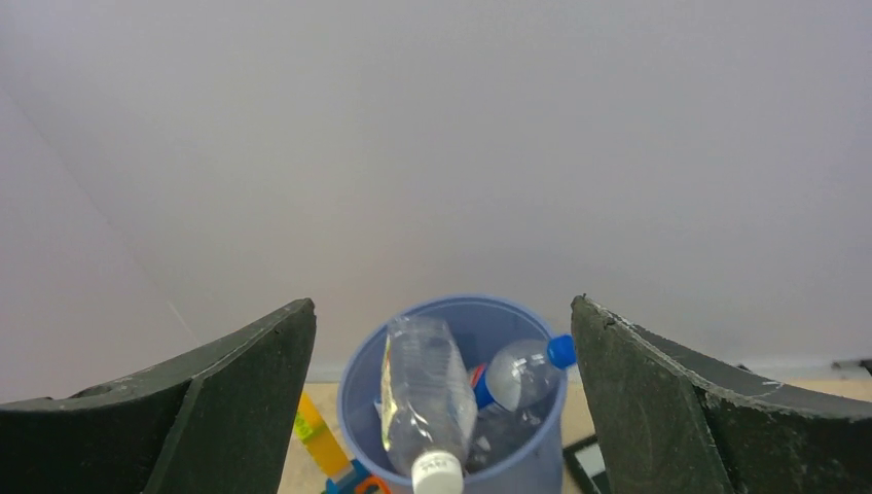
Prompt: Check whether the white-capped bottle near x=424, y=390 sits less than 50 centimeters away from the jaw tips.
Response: Yes.

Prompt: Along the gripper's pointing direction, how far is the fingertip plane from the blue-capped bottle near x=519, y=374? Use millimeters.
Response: 145 millimeters.

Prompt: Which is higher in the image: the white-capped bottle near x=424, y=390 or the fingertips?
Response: The fingertips.

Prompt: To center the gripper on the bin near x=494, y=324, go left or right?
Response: Right.

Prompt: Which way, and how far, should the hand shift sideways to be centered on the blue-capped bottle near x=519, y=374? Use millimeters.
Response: Right 81 millimeters.

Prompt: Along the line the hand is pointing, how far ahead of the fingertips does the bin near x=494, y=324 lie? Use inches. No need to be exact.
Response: 10 inches.

